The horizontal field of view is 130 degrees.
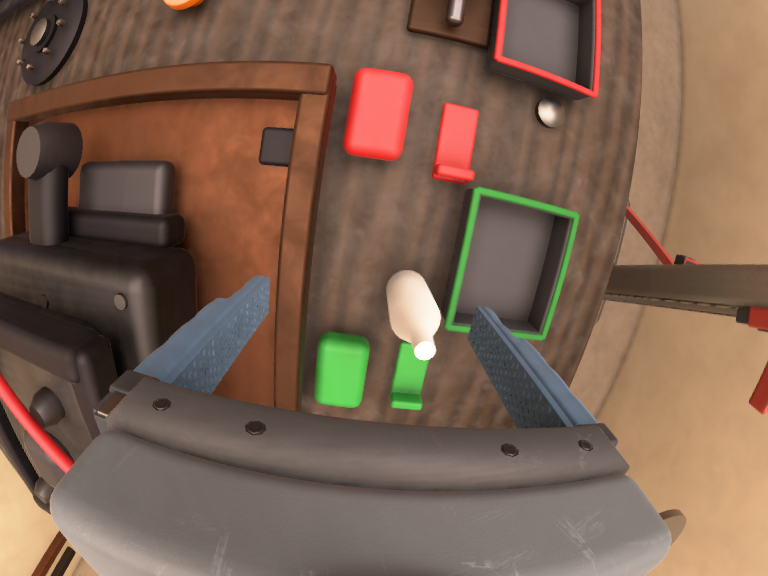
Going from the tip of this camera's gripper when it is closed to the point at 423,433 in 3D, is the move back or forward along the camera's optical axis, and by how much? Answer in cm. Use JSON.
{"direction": "back", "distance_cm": 13.4}

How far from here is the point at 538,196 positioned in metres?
0.54

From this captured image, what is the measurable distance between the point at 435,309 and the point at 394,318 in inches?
2.20

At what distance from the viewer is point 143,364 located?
90 millimetres

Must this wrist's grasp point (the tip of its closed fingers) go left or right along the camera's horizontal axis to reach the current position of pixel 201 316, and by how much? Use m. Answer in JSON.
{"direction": "left", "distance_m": 0.072}

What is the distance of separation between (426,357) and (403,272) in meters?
0.21

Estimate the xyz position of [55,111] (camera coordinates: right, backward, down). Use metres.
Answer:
(-0.634, -0.366, -0.341)

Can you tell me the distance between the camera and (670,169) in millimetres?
1272

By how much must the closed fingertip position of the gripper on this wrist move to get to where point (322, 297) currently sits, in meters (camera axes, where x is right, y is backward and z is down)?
(-0.100, -0.376, 0.003)

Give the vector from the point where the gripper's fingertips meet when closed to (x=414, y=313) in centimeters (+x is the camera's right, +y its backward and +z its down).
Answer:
(4.6, -21.8, 1.9)

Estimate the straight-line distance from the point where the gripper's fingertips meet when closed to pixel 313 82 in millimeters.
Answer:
357

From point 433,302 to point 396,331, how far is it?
6.3cm

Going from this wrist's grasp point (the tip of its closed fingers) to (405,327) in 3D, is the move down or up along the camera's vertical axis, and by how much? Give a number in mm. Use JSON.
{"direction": "down", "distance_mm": 36}

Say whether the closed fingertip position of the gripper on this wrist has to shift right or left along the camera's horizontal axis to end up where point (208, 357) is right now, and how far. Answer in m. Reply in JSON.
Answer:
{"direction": "left", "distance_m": 0.060}

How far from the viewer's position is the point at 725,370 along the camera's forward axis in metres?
0.89

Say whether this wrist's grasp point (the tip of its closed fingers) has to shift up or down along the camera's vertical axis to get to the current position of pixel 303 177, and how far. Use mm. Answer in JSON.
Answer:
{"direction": "up", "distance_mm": 165}

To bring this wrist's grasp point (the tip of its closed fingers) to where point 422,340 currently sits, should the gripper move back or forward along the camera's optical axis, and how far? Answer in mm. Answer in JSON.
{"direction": "forward", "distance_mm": 167}

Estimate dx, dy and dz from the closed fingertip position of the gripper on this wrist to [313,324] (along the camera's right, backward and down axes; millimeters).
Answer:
(-120, -392, 52)

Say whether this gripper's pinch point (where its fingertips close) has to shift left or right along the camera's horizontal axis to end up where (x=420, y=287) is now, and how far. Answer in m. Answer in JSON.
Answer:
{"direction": "right", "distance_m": 0.060}

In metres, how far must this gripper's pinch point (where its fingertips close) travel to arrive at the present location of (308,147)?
0.32
